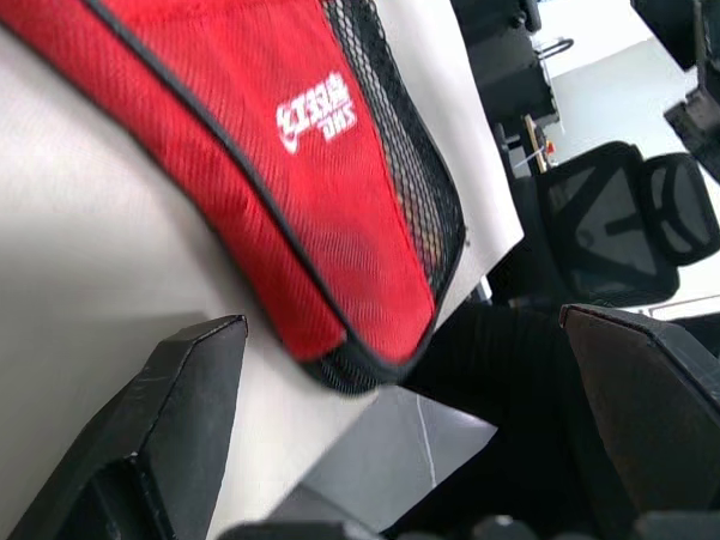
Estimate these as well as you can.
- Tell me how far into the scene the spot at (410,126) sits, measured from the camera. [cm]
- About 21 centimeters
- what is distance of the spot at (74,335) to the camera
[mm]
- About 80 millimeters
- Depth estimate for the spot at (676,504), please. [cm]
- About 7 centimeters
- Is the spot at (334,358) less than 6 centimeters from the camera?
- No
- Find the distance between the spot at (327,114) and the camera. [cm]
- About 15 centimeters
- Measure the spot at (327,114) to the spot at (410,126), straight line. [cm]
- About 8 centimeters
